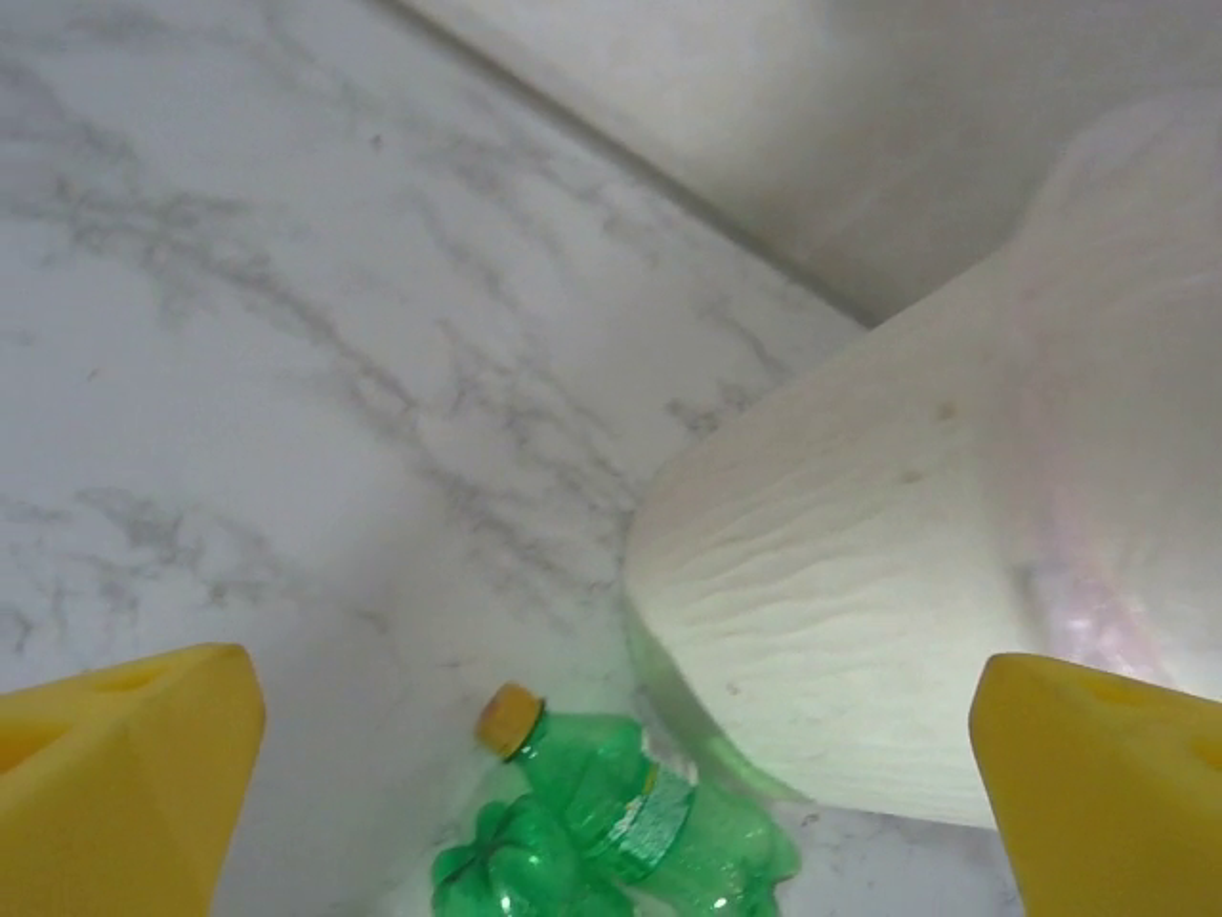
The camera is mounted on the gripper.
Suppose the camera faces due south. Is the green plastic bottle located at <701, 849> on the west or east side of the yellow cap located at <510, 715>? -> West
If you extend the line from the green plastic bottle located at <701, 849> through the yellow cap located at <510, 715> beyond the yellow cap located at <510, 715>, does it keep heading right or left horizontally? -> Left
